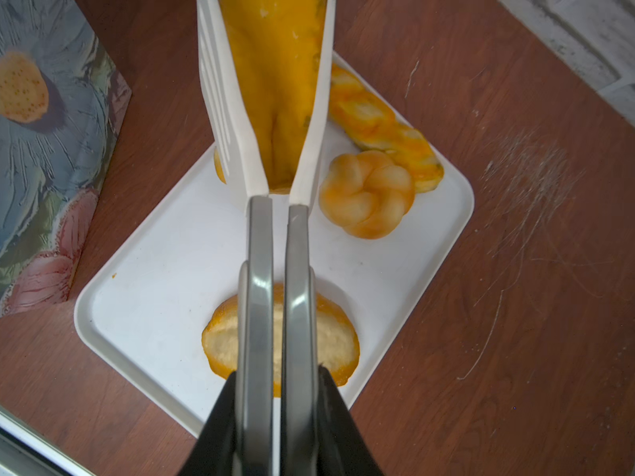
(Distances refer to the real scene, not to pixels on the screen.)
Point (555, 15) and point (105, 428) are 69 cm apart.
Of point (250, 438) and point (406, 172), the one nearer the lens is point (250, 438).
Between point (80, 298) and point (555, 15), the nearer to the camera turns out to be point (80, 298).
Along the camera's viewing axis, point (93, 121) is 19 cm out.
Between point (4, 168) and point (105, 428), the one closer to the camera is point (4, 168).
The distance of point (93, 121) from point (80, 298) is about 14 cm.
